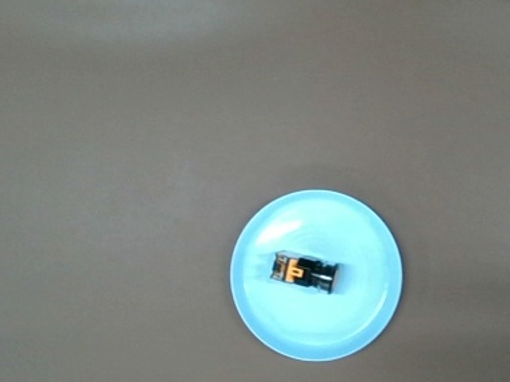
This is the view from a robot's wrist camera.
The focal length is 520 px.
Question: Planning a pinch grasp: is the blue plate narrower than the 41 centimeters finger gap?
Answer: yep

